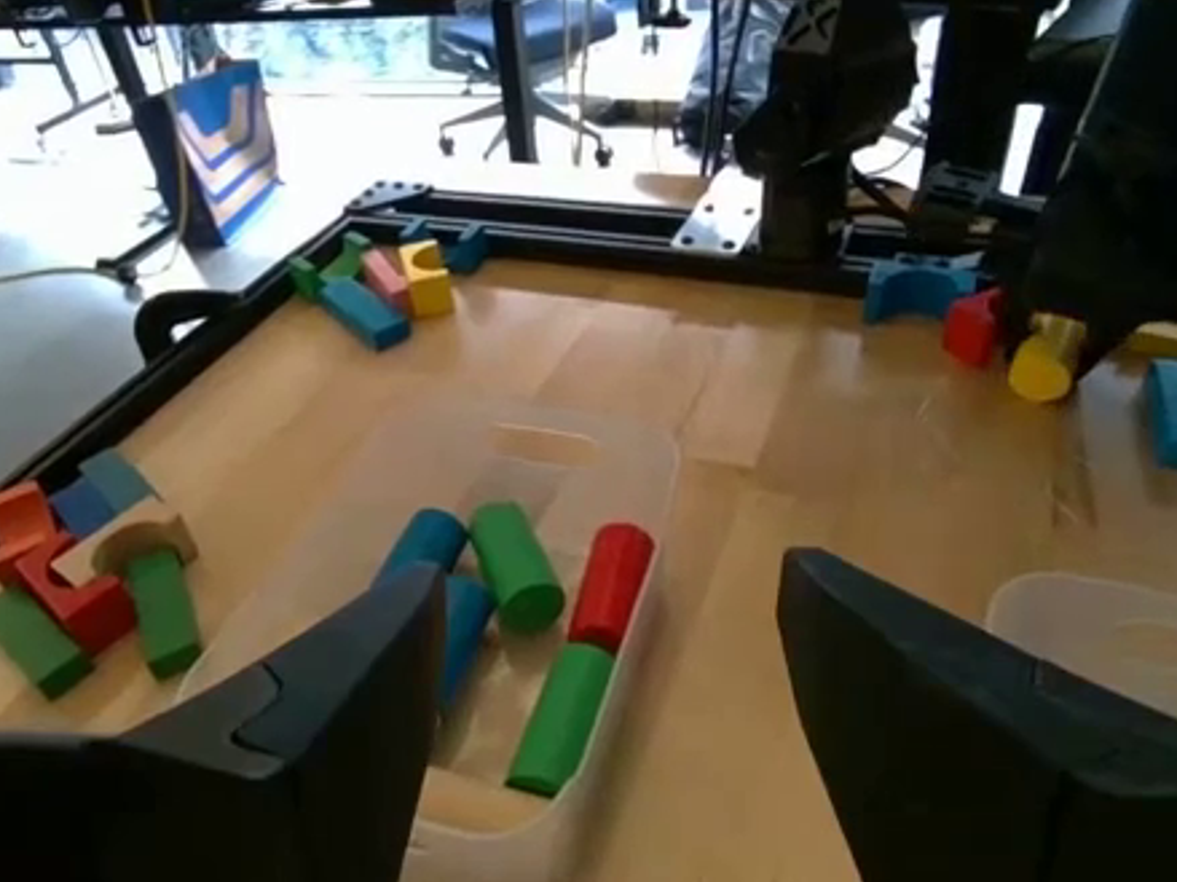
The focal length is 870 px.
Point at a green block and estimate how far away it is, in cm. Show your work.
Location: (572, 693)
Edges: (534, 793), (592, 646)
Size in the image = √((592 - 534)² + (793 - 646)²) = 158 px
Real size ≈ 6.2 cm
Depth = focal length × real size / size in the image = 870 × 6.2 / 158 = 34.1 cm
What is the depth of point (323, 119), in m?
3.706
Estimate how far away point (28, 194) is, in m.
3.580
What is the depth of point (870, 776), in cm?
8.3
